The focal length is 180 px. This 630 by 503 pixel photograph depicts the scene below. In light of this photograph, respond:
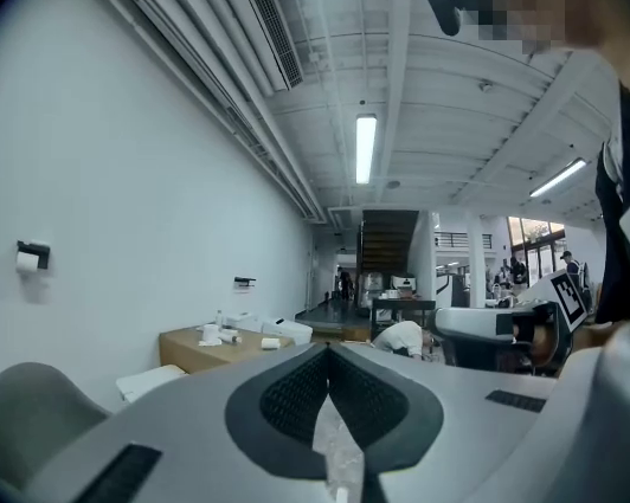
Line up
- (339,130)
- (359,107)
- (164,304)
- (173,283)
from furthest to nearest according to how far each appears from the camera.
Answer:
(339,130), (359,107), (173,283), (164,304)

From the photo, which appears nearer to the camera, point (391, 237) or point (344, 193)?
point (344, 193)

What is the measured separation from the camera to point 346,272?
16.235ft

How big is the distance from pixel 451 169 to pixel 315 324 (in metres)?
3.48

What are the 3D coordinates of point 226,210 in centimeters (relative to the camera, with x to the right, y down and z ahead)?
(-87.6, -41.3, 167.9)

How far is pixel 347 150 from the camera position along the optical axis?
2.23 meters

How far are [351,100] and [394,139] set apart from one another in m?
0.78

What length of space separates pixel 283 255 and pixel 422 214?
3.01 metres

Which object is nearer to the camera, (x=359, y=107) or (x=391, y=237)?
(x=359, y=107)

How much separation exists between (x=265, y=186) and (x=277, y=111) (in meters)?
0.98

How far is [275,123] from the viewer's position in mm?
1505

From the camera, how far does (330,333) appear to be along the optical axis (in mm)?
3025

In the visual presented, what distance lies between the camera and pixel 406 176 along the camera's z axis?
2360mm

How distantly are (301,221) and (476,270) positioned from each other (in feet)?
12.00

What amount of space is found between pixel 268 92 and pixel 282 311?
2.91m

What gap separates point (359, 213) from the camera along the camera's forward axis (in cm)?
387.1

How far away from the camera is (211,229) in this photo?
1490 millimetres

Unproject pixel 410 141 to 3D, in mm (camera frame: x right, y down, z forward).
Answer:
(1181, -1399, 1889)

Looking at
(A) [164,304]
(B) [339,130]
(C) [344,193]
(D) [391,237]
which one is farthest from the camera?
(D) [391,237]

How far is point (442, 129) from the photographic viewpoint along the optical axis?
5.198 ft

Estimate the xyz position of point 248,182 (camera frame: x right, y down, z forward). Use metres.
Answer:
(-0.791, -0.809, 1.994)

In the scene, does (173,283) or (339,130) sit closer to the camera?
(173,283)

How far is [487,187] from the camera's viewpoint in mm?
2338
